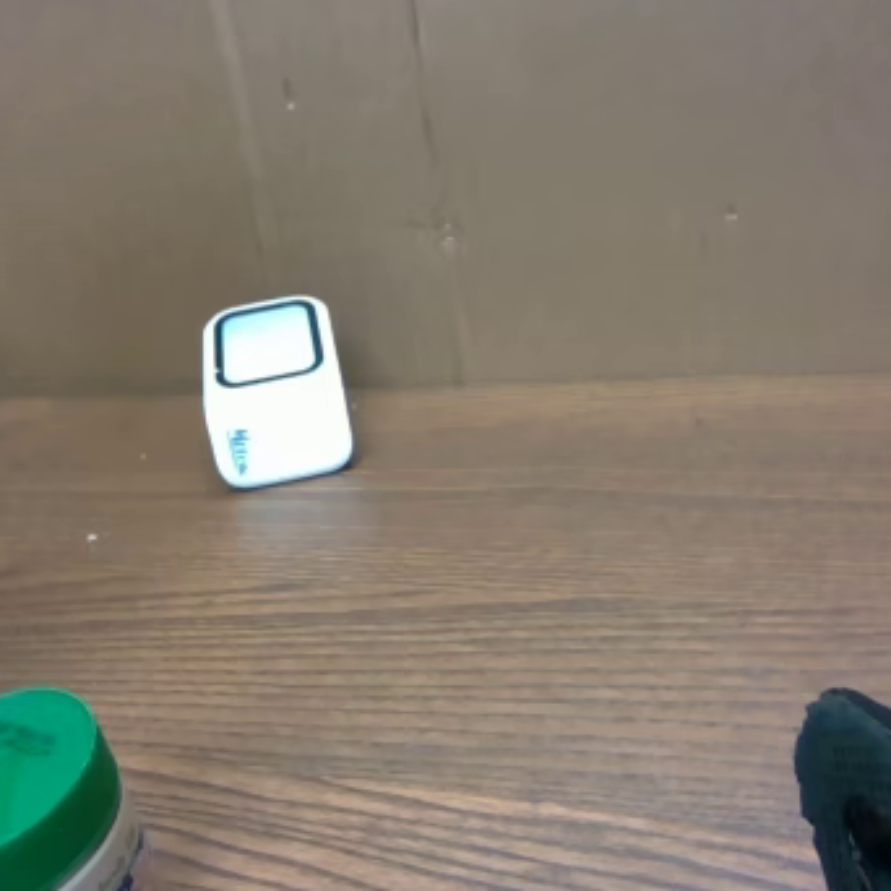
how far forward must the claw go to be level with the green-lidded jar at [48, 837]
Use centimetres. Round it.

8 cm.

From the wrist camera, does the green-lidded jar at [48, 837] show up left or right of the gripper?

Left, that's it.

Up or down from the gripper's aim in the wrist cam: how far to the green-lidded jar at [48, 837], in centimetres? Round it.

That's 12 cm down, gripper frame.

